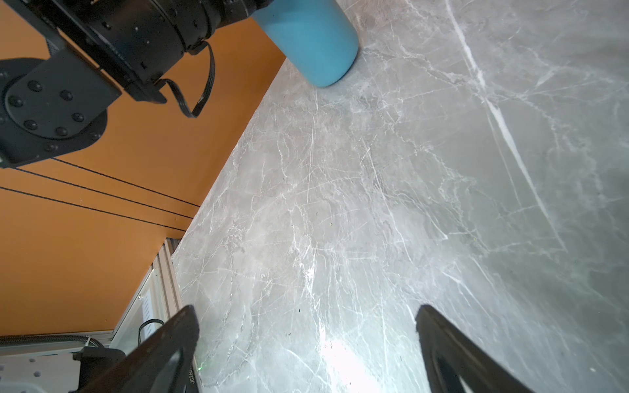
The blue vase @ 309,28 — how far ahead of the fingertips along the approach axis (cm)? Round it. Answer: 28
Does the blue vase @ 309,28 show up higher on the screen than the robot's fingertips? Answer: yes
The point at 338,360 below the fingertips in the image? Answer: yes
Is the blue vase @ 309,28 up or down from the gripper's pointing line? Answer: up
